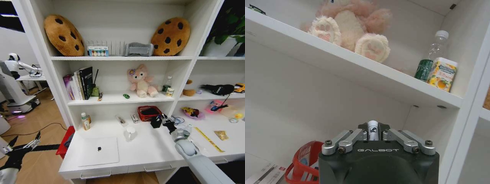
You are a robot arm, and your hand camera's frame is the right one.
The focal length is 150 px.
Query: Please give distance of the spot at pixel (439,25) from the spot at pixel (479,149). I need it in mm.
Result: 448 mm.
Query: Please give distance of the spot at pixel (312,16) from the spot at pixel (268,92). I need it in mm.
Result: 288 mm.
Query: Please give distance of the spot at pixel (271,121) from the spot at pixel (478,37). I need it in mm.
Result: 583 mm.
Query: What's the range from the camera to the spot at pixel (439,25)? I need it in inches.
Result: 20.7 in.
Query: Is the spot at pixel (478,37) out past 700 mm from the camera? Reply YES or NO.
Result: NO.
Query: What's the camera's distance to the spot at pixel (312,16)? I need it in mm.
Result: 500 mm.
